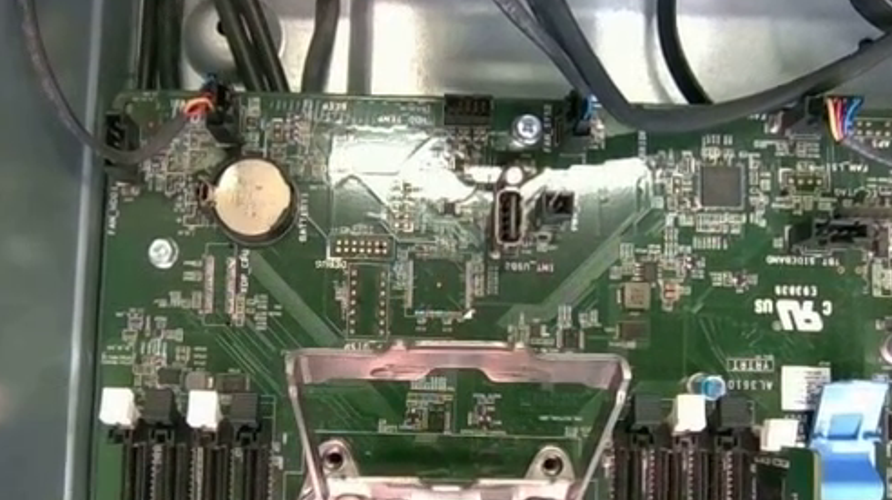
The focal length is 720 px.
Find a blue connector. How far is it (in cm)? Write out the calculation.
Pixel: (847, 419)
Edges: (811, 439), (878, 443)
Apparent span = √((878 - 811)² + (443 - 439)²) = 67 px
True span ≈ 1.7 cm
Depth = focal length × true span / apparent span = 720 × 1.7 / 67 = 18.3 cm
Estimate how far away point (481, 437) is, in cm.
18.5
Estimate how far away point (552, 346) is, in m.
0.186
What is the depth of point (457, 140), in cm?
19.0
